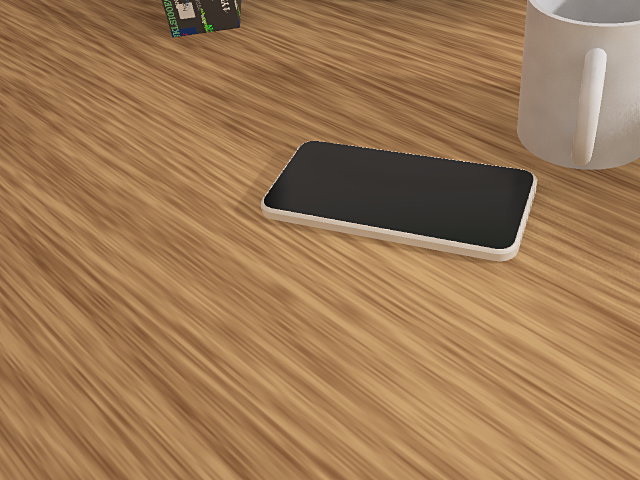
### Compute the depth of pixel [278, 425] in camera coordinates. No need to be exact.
Pixel [278, 425] sits about 30 cm away.

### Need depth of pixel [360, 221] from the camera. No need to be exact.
Roughly 37 cm.

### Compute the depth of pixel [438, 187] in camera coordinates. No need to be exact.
It's roughly 39 cm from the lens.

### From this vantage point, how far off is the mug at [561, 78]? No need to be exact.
It's 36 cm away.

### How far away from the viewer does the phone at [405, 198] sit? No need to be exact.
38 cm from the camera.

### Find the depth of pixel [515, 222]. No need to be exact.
Pixel [515, 222] sits about 36 cm away.

